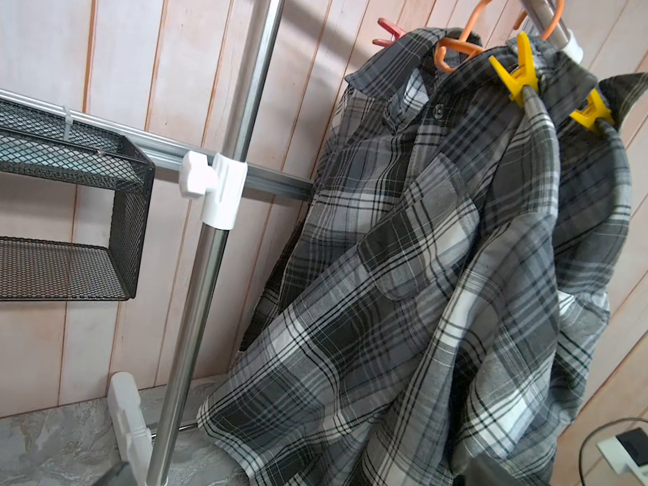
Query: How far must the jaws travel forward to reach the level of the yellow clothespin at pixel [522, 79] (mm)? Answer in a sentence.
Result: The forward offset of the yellow clothespin at pixel [522, 79] from the gripper's fingertips along the tool axis is 227 mm.
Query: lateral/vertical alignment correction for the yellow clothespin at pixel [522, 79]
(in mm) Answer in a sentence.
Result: For a straight-on approach to the yellow clothespin at pixel [522, 79], shift the end effector 166 mm right and 101 mm up.
